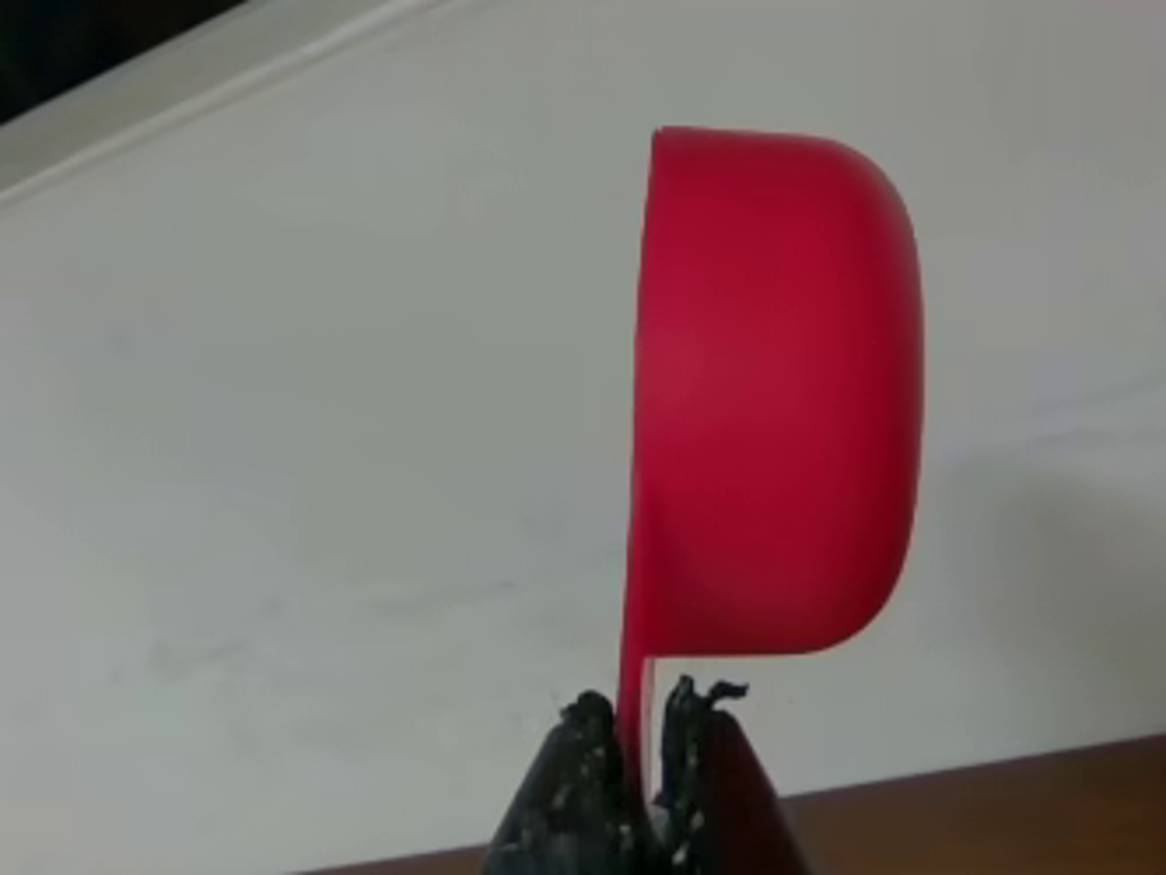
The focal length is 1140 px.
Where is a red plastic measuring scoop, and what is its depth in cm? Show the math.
Location: (779, 327)
Opposite edges: (634, 453), (914, 467)
Size in the image = sqrt((914 - 634)^2 + (467 - 453)^2) = 280 px
Actual size: about 2.4 cm
Depth = focal length * actual size / size in the image = 1140 * 2.4 / 280 = 9.8 cm
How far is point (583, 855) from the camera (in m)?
0.074
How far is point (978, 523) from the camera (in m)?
0.414
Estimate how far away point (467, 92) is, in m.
0.377
